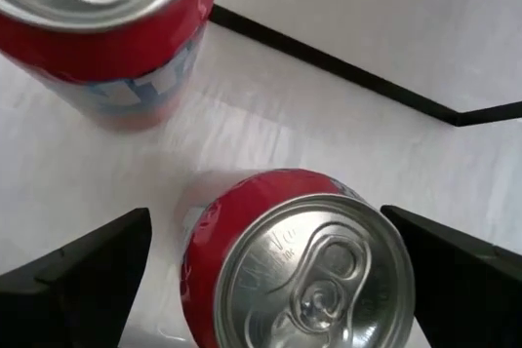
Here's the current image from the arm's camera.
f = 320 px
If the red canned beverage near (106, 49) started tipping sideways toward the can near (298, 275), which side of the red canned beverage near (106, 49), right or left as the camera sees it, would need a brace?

right

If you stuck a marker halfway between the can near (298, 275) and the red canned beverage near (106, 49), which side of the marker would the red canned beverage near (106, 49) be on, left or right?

left

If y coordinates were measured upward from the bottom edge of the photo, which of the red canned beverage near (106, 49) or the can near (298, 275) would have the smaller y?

the can

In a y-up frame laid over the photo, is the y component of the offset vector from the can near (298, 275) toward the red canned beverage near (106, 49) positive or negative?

positive

